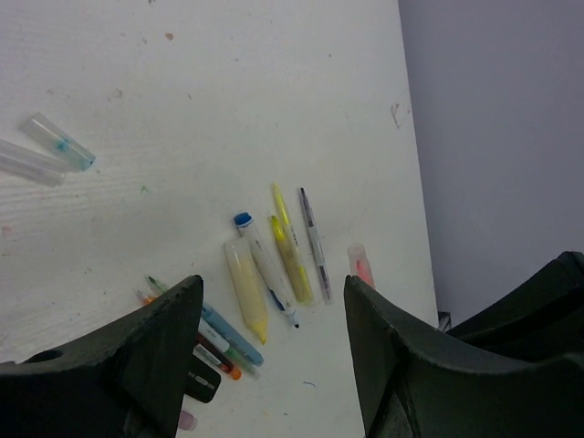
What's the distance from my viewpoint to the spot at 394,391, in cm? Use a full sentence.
From the lens, the spot at 394,391 is about 8.1 centimetres away.
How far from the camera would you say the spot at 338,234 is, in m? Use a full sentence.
The depth of the spot at 338,234 is 0.459 metres.
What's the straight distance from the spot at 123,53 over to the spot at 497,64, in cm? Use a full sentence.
The distance from the spot at 123,53 to the spot at 497,64 is 63.9 centimetres.
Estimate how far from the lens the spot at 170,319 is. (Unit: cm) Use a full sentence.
Measured from the camera, the spot at 170,319 is 10.2 centimetres away.
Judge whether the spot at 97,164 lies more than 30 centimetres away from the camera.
no
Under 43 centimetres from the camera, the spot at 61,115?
yes
